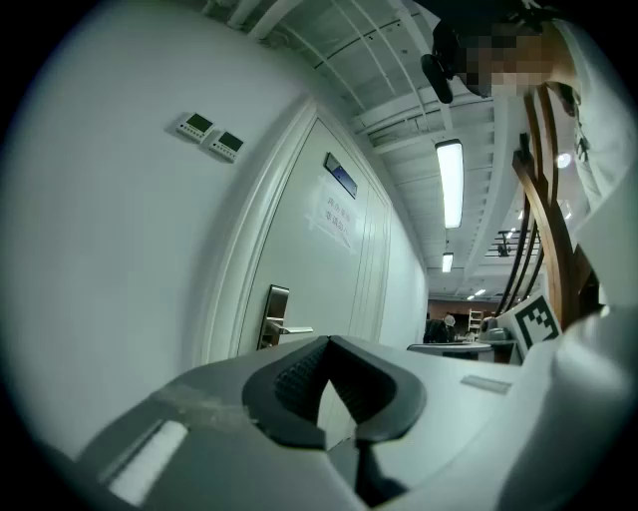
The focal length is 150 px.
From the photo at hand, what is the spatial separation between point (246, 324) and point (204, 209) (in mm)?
343

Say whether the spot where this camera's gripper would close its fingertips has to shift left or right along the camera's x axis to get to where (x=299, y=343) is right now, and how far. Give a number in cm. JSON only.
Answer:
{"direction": "left", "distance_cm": 2.2}

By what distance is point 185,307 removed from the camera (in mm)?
274

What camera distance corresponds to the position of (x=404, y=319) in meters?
1.583

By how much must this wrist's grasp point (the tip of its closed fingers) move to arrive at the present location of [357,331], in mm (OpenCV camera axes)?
(212, 408, 752)

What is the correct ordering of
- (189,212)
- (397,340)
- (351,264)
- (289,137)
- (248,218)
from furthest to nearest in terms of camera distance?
(397,340) → (351,264) → (289,137) → (248,218) → (189,212)

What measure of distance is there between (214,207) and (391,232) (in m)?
1.317

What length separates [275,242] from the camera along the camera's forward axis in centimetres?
49.3

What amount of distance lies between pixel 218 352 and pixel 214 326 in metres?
0.077

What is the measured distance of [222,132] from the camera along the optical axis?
1.035 ft

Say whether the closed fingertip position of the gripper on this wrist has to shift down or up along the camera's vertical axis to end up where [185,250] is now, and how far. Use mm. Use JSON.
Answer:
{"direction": "up", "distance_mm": 71}

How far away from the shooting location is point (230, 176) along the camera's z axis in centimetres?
35.4

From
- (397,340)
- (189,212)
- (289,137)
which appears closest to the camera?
(189,212)

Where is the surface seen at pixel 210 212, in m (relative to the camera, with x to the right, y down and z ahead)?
(-0.282, -0.116, 0.323)

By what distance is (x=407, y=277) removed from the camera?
5.345 ft

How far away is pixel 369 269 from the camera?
0.988 metres

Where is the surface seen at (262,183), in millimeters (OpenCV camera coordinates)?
(-187, -235, 429)

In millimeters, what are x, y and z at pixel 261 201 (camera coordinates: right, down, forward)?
(-189, -178, 439)

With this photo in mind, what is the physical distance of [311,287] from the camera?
2.025 ft

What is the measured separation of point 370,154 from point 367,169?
0.797 feet

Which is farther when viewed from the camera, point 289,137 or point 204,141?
point 289,137

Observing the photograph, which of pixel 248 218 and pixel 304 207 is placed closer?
pixel 248 218

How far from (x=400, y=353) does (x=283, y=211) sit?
52.8cm

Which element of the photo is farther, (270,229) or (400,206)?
(400,206)

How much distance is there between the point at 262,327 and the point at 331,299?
1.171 feet

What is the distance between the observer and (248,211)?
15.66 inches

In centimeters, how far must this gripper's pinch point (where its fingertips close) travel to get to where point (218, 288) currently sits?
34.9
